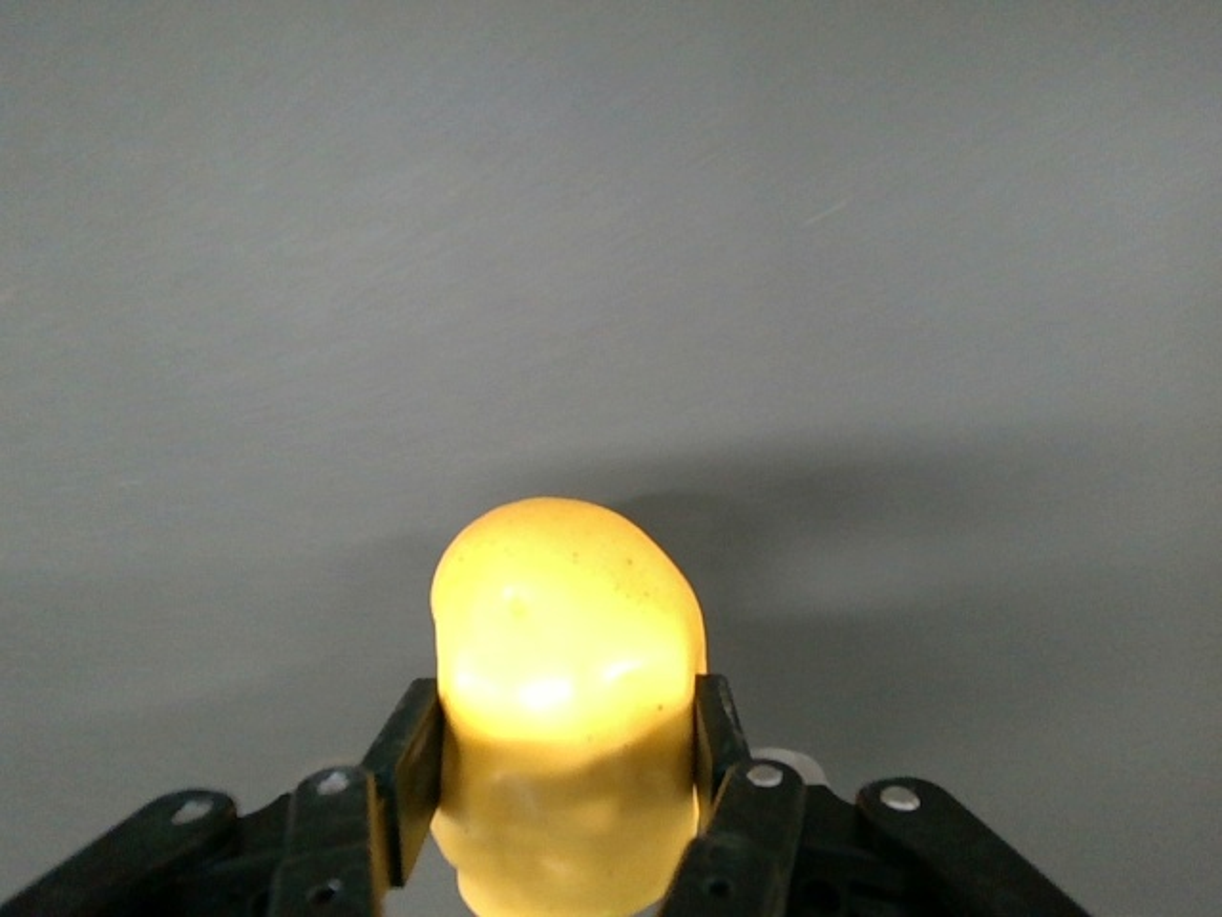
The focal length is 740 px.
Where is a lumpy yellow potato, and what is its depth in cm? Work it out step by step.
Position in the image: (569, 629)
Edge pixels: (443, 706), (690, 706)
Span in the image = 690 - 443 = 247 px
Physical span ≈ 4.7 cm
Distance from the camera = focal length · physical span / span in the image = 740 · 4.7 / 247 = 14.1 cm
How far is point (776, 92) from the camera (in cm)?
20.9
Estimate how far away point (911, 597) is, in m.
0.228
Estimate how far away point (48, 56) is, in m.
0.200
